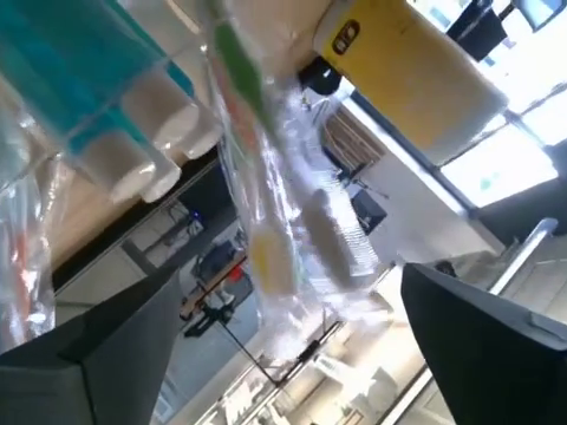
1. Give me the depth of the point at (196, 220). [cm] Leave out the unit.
279.5
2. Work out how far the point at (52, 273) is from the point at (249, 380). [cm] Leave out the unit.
451.2
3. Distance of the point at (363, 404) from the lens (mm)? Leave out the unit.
4290
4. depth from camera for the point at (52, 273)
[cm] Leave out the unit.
39.9
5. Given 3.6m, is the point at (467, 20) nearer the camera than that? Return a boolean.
true
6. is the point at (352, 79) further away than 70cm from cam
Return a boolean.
false
